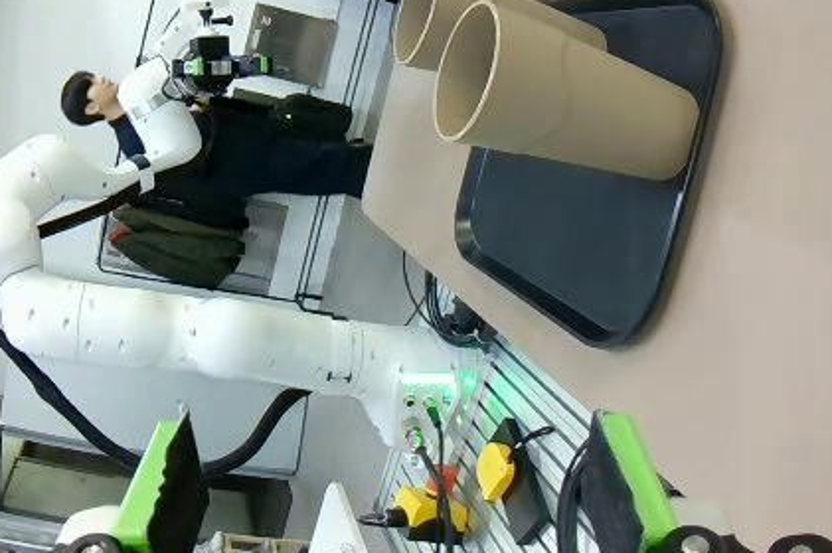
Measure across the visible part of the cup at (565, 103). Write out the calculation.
Real span ~ 7.3 cm
Opposite edges: (555, 159), (578, 41)
Span in the image = sqrt((578 - 555)**2 + (159 - 41)**2) = 120 px
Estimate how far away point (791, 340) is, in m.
0.33
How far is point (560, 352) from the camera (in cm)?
54.3
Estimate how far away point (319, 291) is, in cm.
454.2
